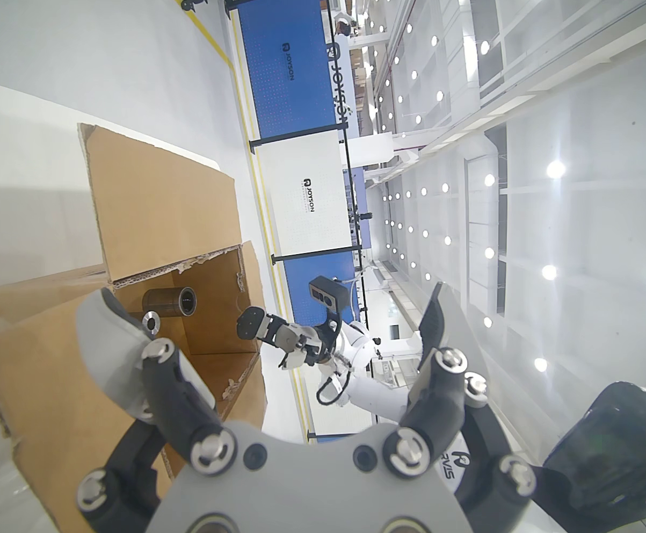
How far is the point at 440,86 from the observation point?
526.7 centimetres

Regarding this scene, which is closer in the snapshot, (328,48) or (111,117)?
(111,117)

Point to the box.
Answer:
[63, 395]

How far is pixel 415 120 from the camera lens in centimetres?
629.3

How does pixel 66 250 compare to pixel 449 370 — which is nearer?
pixel 449 370

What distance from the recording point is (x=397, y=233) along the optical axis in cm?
776.2

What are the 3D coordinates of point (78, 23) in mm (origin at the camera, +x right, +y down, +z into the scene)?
(-1016, -1018, 919)

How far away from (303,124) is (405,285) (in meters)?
5.72

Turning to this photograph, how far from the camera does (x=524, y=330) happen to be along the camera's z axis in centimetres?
446.2

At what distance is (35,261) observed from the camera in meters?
0.25

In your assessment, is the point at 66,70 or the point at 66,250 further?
the point at 66,70

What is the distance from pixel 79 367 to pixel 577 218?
4.99 m

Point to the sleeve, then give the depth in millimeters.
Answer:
(171, 302), 418 millimeters

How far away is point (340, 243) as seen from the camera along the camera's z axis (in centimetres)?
321.6

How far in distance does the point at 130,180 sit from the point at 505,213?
19.019 feet

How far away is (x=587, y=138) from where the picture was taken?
126.30 inches

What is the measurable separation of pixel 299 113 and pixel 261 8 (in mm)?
1203

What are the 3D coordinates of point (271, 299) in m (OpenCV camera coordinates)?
(-0.638, 0.406, 3.189)

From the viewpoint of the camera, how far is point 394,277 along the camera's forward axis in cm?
773.3
